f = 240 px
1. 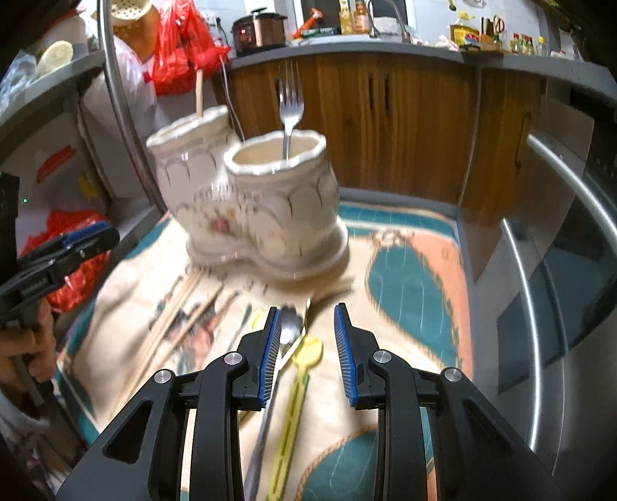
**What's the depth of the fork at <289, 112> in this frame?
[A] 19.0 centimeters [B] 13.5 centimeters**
A

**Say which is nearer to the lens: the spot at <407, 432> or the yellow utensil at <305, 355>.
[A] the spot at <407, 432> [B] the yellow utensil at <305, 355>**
A

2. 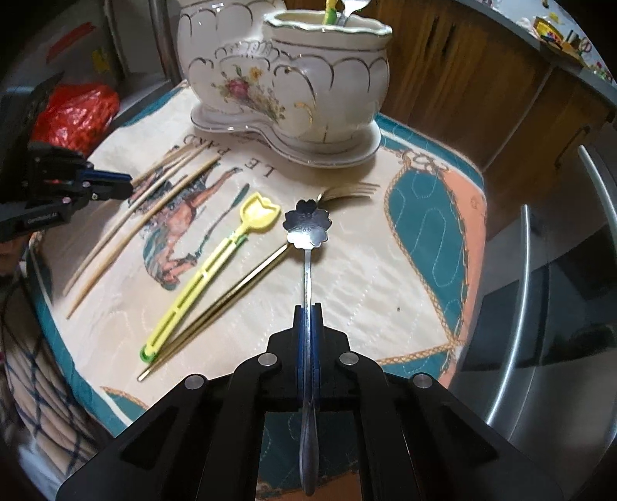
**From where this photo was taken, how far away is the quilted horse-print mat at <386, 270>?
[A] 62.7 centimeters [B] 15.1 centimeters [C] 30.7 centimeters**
B

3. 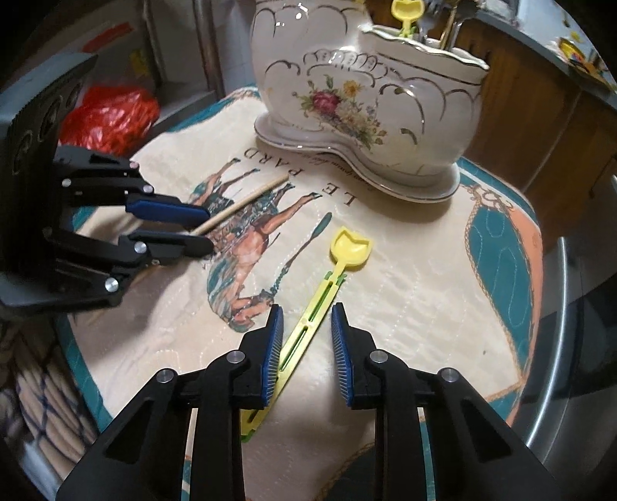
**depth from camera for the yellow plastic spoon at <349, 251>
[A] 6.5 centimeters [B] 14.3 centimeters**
B

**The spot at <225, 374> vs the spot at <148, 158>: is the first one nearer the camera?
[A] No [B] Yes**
B

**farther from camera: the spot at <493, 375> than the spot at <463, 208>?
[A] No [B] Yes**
A

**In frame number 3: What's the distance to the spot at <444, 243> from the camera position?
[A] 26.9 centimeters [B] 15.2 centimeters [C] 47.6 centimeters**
B

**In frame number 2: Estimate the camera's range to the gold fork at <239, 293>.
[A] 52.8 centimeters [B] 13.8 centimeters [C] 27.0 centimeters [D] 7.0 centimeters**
B

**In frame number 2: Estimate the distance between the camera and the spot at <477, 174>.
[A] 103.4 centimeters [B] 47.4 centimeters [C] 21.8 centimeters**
C

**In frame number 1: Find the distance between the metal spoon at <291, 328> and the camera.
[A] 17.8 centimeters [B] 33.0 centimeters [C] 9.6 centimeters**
A

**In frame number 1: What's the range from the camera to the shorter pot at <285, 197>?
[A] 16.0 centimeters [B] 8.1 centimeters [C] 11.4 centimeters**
A

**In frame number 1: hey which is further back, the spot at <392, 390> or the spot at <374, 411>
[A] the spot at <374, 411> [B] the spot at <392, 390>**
A

